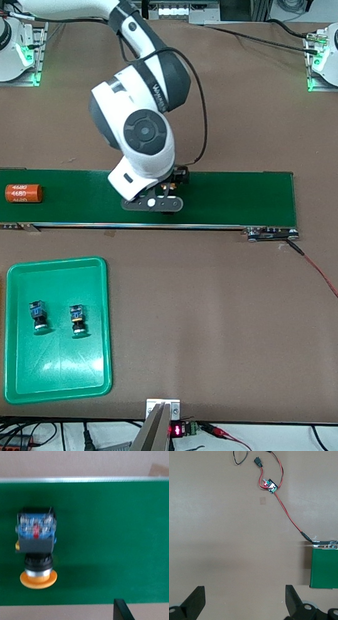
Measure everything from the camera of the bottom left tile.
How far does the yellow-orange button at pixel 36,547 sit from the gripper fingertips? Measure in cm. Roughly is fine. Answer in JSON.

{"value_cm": 5}

